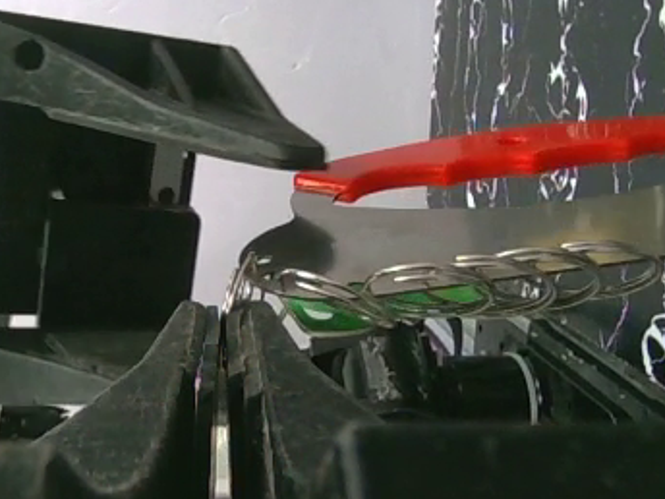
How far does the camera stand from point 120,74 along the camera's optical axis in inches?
8.30

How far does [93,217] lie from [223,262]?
1.835ft

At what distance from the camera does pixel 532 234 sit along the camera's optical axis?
157 mm

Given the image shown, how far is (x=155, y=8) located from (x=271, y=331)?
2.138 ft

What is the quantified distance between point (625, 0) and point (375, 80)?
14.10 inches

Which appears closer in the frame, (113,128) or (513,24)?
(113,128)

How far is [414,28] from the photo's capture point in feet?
2.453

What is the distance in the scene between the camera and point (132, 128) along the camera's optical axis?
176 mm

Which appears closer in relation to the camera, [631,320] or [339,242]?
[339,242]

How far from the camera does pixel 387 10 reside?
0.740m

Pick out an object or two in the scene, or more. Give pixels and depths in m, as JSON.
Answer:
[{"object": "red key", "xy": [532, 151], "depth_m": 0.172}]

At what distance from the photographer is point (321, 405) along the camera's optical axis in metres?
0.091

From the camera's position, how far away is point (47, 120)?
204 millimetres

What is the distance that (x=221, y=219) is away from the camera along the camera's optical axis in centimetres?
76.6

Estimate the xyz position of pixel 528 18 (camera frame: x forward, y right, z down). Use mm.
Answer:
(529, 133, -158)

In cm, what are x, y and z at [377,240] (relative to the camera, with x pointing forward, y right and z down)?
(15.9, 0.9, -0.2)

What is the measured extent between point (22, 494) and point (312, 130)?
73.8 centimetres

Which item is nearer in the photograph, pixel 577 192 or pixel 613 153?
pixel 613 153
